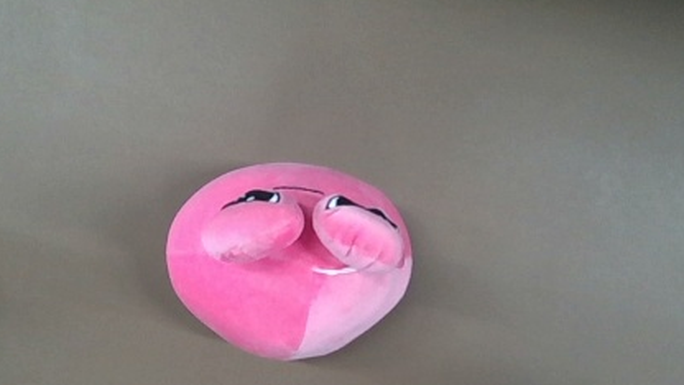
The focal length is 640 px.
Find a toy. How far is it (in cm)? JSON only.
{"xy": [288, 255], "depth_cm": 40.8}
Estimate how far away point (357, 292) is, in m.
0.425
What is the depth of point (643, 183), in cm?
54.5
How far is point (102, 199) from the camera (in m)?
0.554
